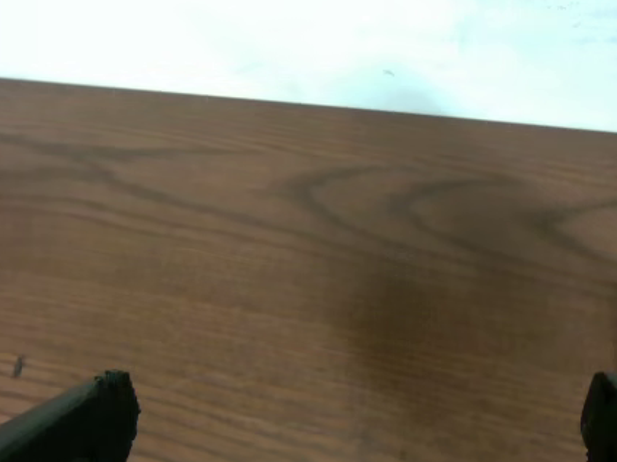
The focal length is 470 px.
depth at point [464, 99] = 39.5 centimetres
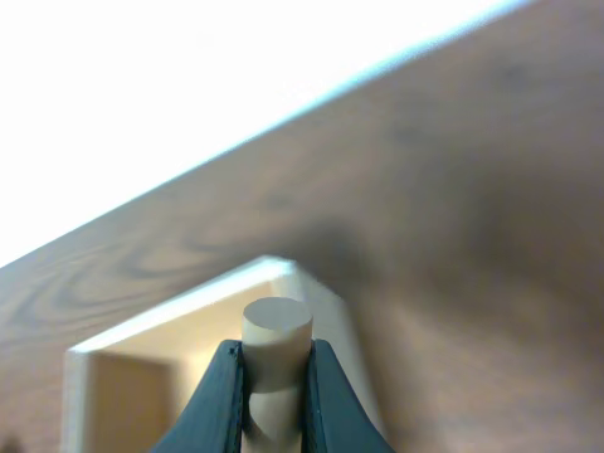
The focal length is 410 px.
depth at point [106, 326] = 44.0 centimetres
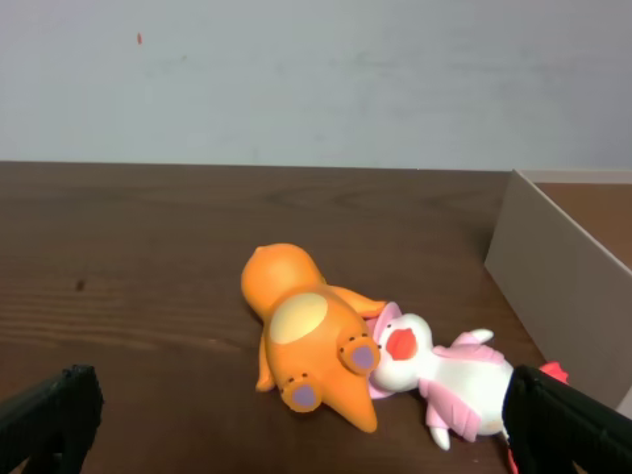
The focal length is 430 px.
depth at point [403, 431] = 27.0 centimetres
